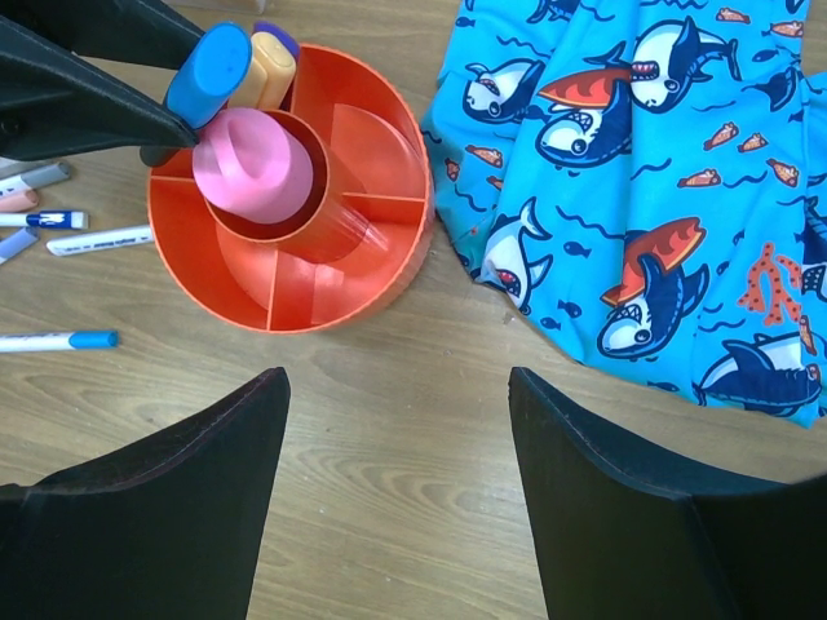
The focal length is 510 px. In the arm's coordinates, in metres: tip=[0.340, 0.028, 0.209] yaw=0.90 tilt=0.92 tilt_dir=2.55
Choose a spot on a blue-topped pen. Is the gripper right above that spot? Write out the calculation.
Blue-topped pen: at (216, 65)
Spot straight below the gripper: (441, 353)
Error right in the picture ≈ -0.054 m
Error up in the picture ≈ 0.097 m
Picture right, in the arm's axes = (cos(yaw), sin(yaw)) = (cos(0.90), sin(0.90)) = (0.622, 0.783)
Picture up, in the arm's axes = (-sin(yaw), cos(yaw)) = (-0.783, 0.622)
Move = error right × picture right + error up × picture up = -0.054 × (0.622, 0.783) + 0.097 × (-0.783, 0.622) = (-0.110, 0.018) m
Goal = tip + move = (0.340, 0.028) + (-0.110, 0.018) = (0.230, 0.046) m
Length of the move = √((-0.110)² + 0.018²) = 0.111 m
Lined up (within 0.02 m)? 0.111 ≥ 0.02, so no
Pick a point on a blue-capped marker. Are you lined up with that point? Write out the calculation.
Blue-capped marker: at (61, 341)
Spot straight below the gripper: (441, 353)
Error right in the picture ≈ -0.275 m
Error up in the picture ≈ 0.012 m
Picture right, in the arm's axes = (cos(yaw), sin(yaw)) = (cos(0.90), sin(0.90)) = (0.622, 0.783)
Picture up, in the arm's axes = (-sin(yaw), cos(yaw)) = (-0.783, 0.622)
Move = error right × picture right + error up × picture up = -0.275 × (0.622, 0.783) + 0.012 × (-0.783, 0.622) = (-0.180, -0.208) m
Goal = tip + move = (0.340, 0.028) + (-0.180, -0.208) = (0.160, -0.180) m
Length of the move = √((-0.180)² + (-0.208)²) = 0.275 m
Lined up (within 0.02 m)? 0.275 ≥ 0.02, so no
